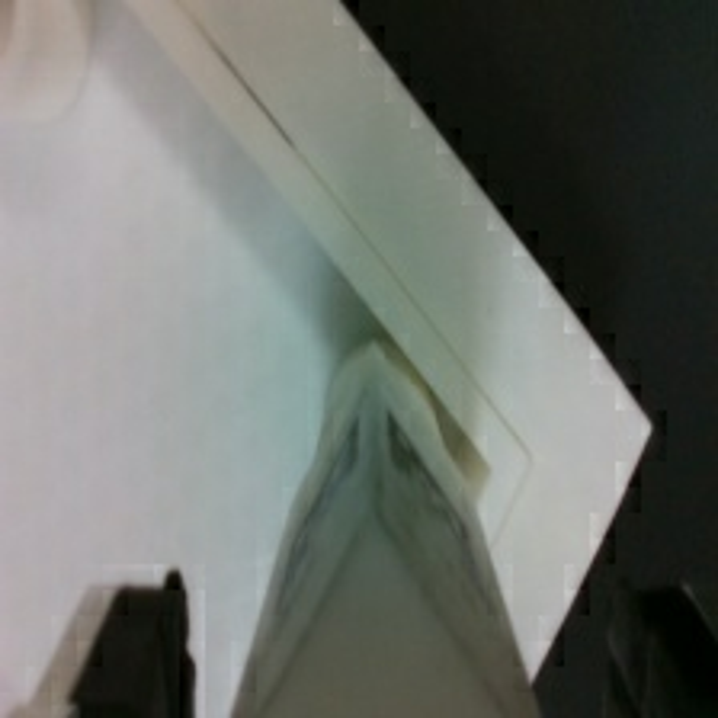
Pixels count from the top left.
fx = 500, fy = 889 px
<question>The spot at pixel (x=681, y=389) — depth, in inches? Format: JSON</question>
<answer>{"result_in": 5.7}</answer>
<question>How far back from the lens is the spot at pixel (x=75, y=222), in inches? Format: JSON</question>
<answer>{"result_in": 5.6}</answer>
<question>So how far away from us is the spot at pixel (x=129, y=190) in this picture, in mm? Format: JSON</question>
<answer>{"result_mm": 141}</answer>
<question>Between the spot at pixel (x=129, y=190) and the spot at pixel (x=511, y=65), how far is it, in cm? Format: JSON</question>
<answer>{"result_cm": 10.6}</answer>
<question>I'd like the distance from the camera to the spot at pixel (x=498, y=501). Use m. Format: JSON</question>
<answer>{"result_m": 0.120}</answer>
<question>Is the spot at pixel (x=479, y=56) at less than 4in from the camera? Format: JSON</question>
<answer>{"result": false}</answer>
